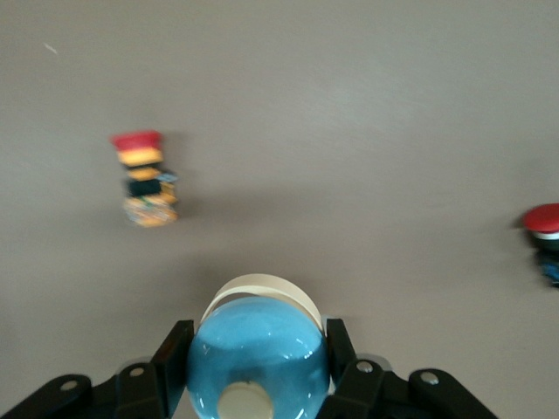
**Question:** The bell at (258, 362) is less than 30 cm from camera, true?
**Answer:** Yep

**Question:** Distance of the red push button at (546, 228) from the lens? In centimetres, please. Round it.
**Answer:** 28 cm

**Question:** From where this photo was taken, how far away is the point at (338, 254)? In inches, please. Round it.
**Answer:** 12 in

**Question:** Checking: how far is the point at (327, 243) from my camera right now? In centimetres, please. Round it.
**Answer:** 31 cm

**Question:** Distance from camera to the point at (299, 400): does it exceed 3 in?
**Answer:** Yep

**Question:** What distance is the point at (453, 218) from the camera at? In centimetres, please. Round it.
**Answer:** 31 cm

